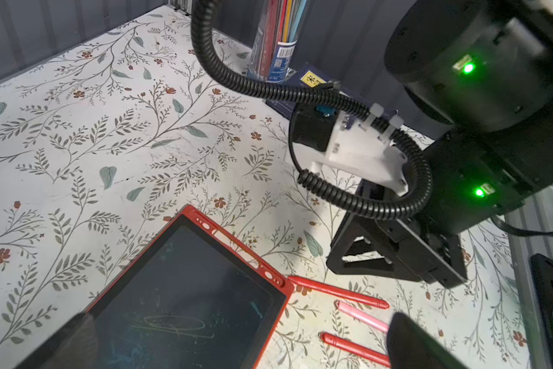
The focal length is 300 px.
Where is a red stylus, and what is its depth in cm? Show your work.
Pixel: (338, 292)
Edges: (288, 278), (389, 306)
Apparent span = √((389 − 288)² + (306 − 278)²) = 105 px
True span ≈ 11.3 cm
Depth = focal length × true span / apparent span = 300 × 11.3 / 105 = 32.3 cm
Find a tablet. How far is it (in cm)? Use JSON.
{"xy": [187, 314], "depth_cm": 27.1}
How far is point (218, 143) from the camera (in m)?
0.42
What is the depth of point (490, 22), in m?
0.12
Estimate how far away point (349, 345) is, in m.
0.28
